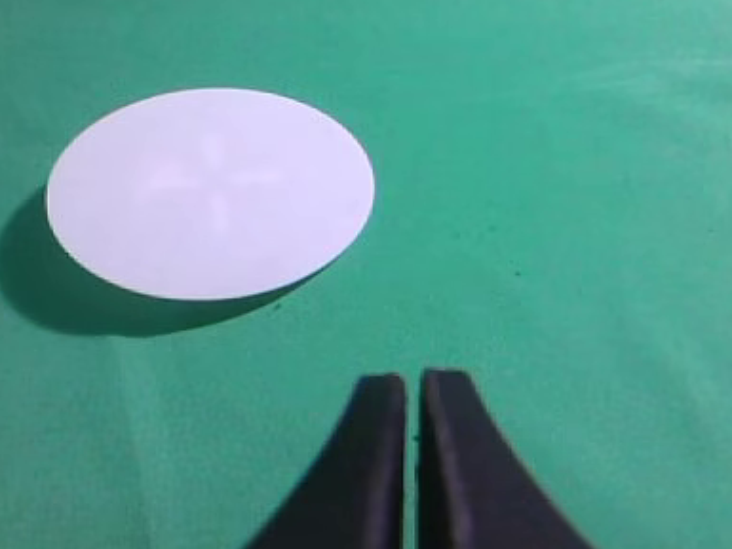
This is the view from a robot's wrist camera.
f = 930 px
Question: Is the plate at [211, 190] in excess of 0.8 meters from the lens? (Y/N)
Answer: N

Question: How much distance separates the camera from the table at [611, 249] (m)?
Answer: 0.314 meters

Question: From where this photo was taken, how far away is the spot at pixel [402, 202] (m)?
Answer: 0.342 meters

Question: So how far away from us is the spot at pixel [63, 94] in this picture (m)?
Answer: 0.417 meters

